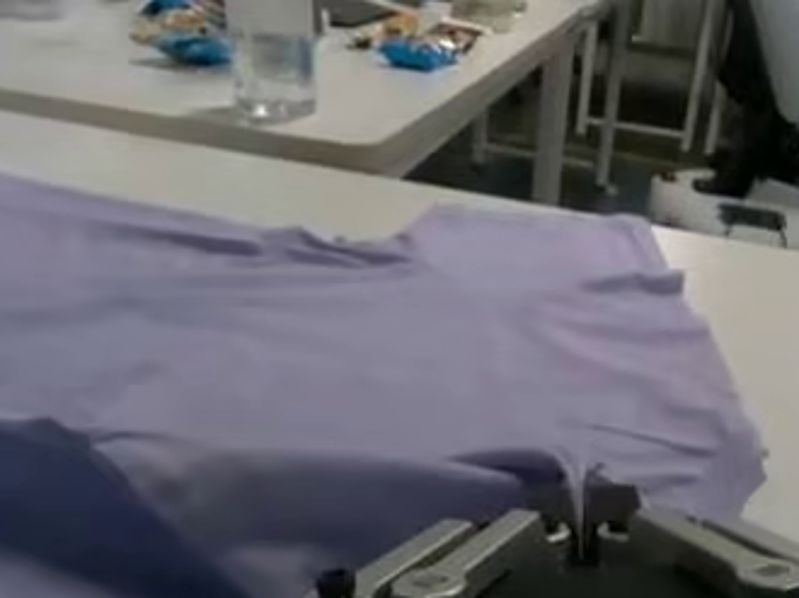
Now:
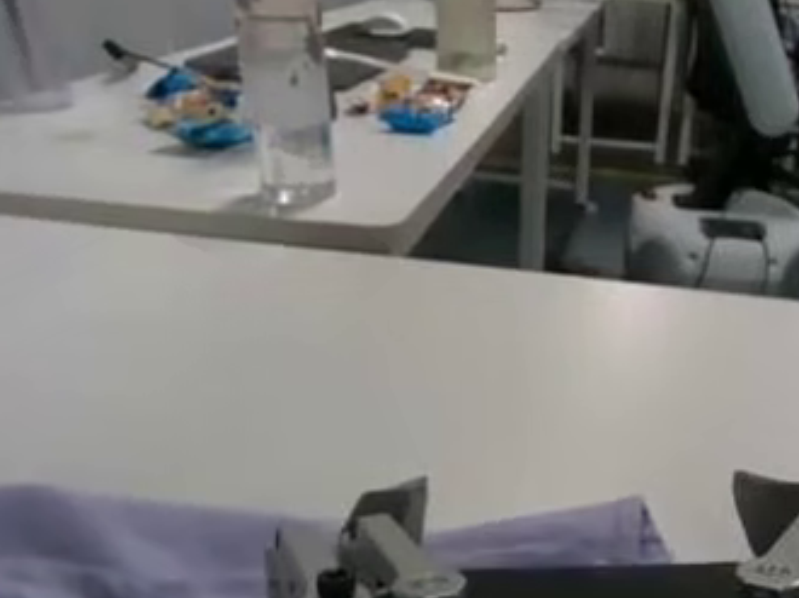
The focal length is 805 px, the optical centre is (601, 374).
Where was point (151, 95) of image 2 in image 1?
[145, 12]
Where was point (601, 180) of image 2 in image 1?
[623, 164]
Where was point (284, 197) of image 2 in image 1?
[260, 111]
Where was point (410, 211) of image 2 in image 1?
[391, 133]
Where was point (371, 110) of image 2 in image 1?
[373, 45]
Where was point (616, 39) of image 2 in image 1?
[652, 27]
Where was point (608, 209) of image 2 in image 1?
[628, 192]
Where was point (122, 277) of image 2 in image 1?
[64, 167]
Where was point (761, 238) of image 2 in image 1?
[780, 228]
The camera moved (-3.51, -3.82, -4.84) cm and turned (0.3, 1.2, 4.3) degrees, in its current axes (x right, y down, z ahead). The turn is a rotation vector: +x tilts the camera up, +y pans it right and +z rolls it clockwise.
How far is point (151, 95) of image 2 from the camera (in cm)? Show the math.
Match in image 1: (145, 12)
Lens distortion: small
Without the rotation = (145, 12) rotated by (-0.3, -1.2, -4.3) degrees = (97, 49)
Shift in x = 97 − 151 = -54 px
Pixels from centre = 97 − 601 = -504 px
Depth = (focal length × move right − pixels from centre × move ahead) ÷ shift = (805 × (-3.51) − (-504) × (-4.84)) ÷ (-54) = (-2825.55 − 2439.36) ÷ (-54) = -5264.91 ÷ (-54) = 97.5 cm
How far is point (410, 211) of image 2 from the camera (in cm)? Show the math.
Match in image 1: (391, 133)
Lens distortion: small
Without the rotation = (391, 133) rotated by (-0.3, -1.2, -4.3) degrees = (356, 153)
Shift in y = 153 − 211 = -58 px
Pixels from centre = 153 − 374 = -221 px
Depth = (focal length × move down − pixels from centre × move ahead) ÷ shift = (805 × (-3.82) − (-221) × (-4.84)) ÷ (-58) = (-3075.1 − 1069.64) ÷ (-58) = -4144.74 ÷ (-58) = 71.5 cm
